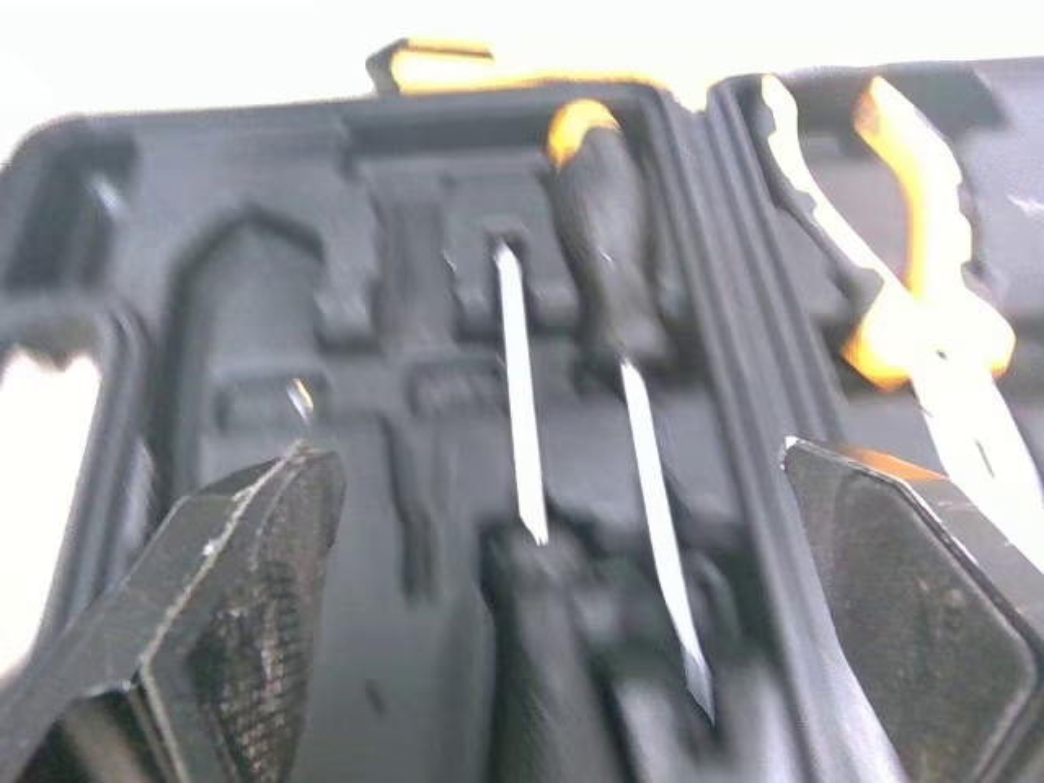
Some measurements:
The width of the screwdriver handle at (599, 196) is 2.2 cm.
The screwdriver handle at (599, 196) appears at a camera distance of 16.7 cm.
